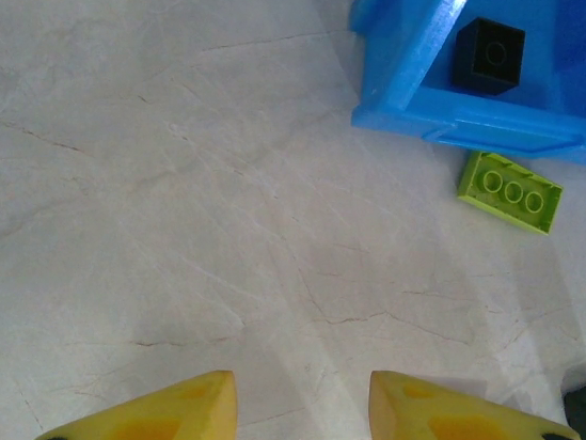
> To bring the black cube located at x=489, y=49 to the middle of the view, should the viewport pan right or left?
Right
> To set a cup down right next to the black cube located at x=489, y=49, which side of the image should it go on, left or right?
Right
